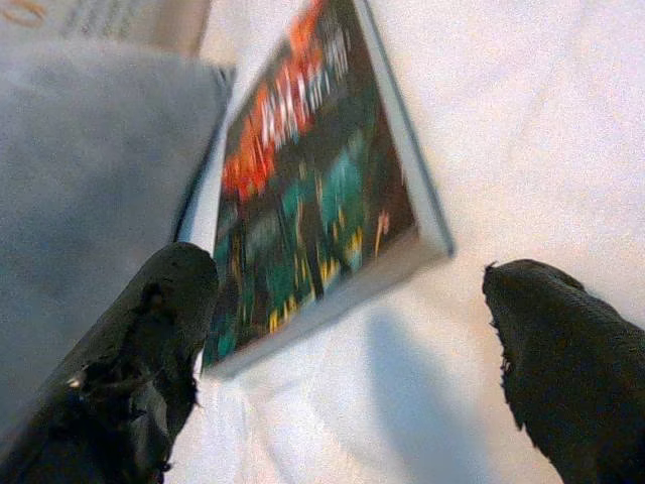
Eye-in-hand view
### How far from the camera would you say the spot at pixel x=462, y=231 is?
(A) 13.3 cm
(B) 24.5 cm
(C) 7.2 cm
A

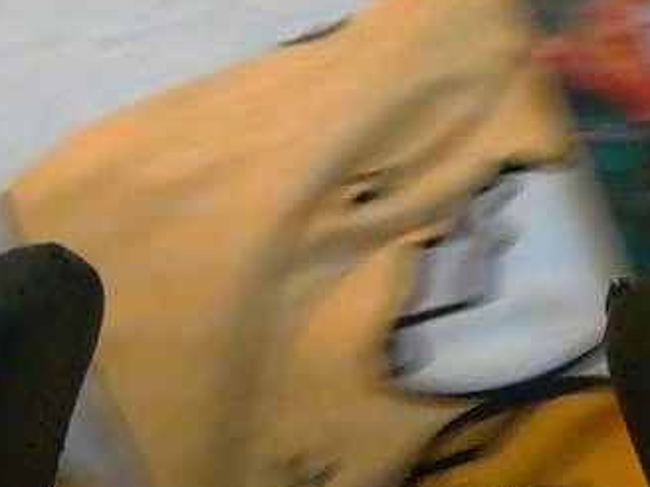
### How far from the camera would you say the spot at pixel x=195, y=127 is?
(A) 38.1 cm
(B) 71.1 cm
A

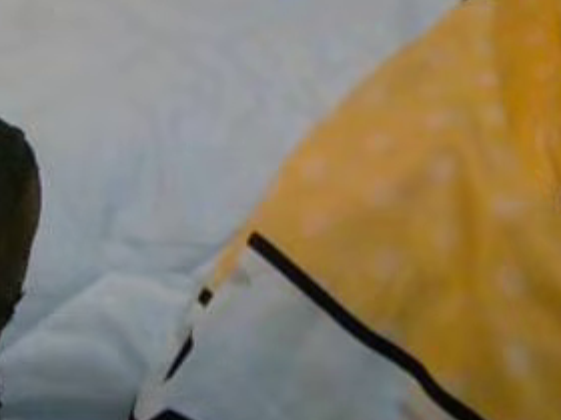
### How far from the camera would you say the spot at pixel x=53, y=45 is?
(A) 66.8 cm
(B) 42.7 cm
B

